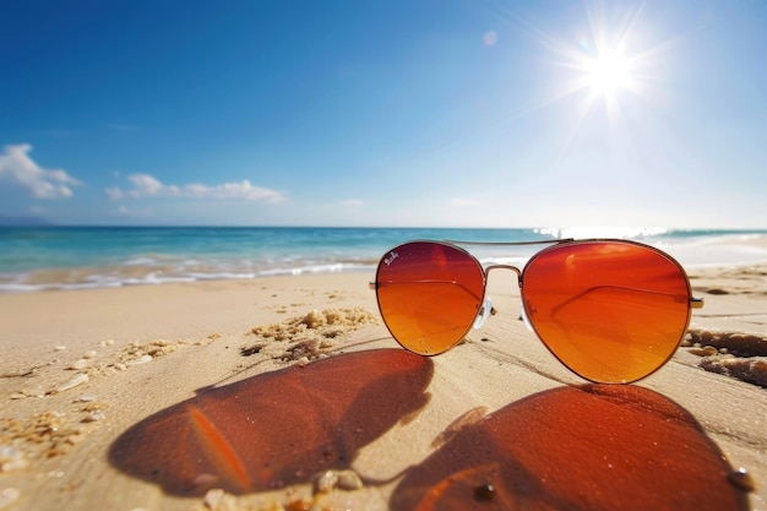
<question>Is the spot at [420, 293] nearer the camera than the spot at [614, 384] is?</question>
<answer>no</answer>
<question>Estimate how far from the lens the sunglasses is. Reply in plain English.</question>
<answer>Close to 19 centimeters.</answer>
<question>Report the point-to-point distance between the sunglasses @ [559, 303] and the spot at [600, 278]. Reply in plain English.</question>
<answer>Somewhere around 2 centimeters.</answer>
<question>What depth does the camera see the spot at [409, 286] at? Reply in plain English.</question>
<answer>Looks like 21 centimeters.</answer>
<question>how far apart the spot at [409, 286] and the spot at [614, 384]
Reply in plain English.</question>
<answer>Best guess: 10 centimeters.</answer>
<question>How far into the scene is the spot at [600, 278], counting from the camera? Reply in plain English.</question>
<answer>The spot at [600, 278] sits about 18 centimeters away.</answer>
